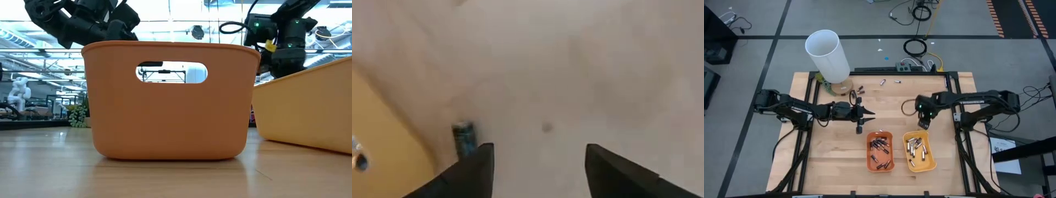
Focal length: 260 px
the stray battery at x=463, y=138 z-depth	16.7 centimeters
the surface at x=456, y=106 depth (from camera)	17.1 centimeters
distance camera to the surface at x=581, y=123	16.2 centimeters
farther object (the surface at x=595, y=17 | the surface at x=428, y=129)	the surface at x=428, y=129
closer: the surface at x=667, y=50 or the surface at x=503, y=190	the surface at x=667, y=50
